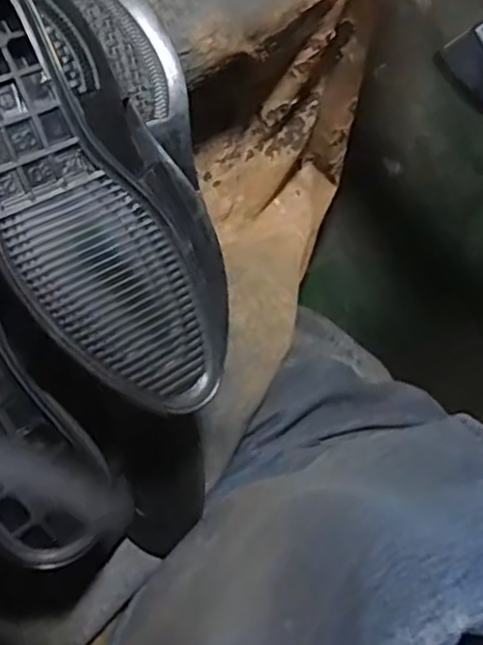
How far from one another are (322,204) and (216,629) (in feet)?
1.86

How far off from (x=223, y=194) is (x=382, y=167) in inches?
18.02

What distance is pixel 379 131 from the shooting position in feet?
3.33

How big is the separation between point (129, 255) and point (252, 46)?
20.9cm

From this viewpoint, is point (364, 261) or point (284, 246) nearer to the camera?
point (284, 246)

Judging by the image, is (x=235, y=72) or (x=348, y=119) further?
(x=348, y=119)

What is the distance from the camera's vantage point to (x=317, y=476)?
36.0 centimetres

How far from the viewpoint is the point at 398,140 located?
1027mm

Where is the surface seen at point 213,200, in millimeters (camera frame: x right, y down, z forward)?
(-28, -121, 648)

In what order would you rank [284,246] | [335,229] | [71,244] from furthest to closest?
[335,229]
[284,246]
[71,244]

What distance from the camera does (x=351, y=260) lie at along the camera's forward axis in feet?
3.33

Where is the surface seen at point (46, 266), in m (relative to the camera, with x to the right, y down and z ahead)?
(-0.102, -0.029, 0.340)

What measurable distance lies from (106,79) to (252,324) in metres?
0.21

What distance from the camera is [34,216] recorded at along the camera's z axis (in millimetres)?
335

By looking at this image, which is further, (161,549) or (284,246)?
(284,246)

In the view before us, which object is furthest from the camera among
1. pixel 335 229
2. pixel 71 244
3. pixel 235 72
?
pixel 335 229

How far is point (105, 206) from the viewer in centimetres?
35.7

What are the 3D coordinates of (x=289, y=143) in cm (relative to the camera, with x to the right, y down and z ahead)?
(4.9, -18.2, 66.4)

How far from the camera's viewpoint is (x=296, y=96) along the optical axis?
1.943 feet

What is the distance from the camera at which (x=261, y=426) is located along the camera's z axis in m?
0.49

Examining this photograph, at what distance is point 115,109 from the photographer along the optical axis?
39.3 cm

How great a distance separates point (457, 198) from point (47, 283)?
86.3 centimetres

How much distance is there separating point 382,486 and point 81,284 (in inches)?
6.99
